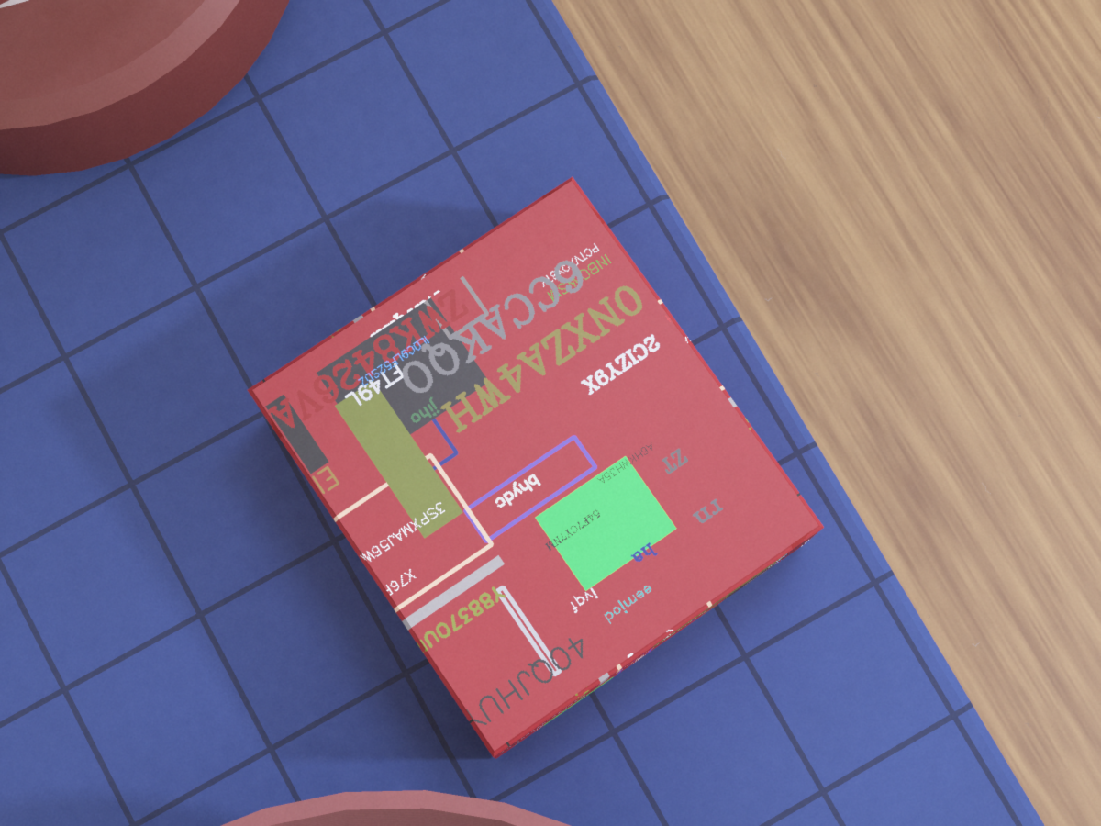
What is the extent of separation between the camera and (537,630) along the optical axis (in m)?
0.336

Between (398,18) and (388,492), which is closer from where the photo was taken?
(388,492)

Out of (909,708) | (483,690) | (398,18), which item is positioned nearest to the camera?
(483,690)

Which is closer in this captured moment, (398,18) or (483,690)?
(483,690)

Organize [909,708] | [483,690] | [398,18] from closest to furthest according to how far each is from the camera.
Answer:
[483,690] → [909,708] → [398,18]

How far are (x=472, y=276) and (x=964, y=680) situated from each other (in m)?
0.750

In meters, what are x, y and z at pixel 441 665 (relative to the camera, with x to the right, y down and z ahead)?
(-0.019, 0.045, 0.334)

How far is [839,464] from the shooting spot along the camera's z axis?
1.058 m

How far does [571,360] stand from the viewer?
34.5cm

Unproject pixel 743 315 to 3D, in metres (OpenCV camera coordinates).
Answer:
(0.111, -0.056, 1.074)

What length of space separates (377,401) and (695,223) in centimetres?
75.8

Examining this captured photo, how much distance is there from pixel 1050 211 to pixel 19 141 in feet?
2.731

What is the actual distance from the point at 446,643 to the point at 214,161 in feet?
0.378

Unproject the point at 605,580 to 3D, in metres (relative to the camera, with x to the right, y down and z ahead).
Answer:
(0.010, 0.030, 0.337)

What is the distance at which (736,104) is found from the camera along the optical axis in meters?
1.099

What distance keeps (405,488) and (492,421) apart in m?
0.020

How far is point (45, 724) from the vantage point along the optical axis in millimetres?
359

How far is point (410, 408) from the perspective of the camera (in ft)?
1.126

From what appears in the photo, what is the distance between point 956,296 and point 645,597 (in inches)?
30.64

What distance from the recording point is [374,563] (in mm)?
338

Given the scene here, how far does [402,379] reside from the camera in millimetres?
344

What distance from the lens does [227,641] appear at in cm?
36.3
